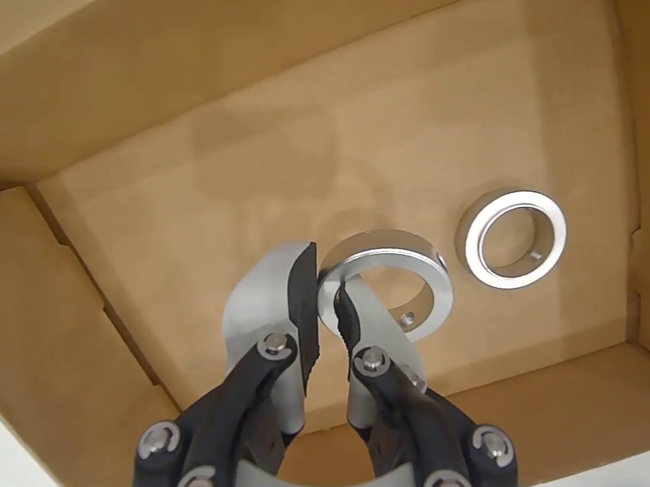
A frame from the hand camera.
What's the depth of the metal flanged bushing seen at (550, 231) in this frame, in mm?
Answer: ~160 mm
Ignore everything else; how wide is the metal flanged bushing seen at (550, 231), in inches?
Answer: ~2.1 in
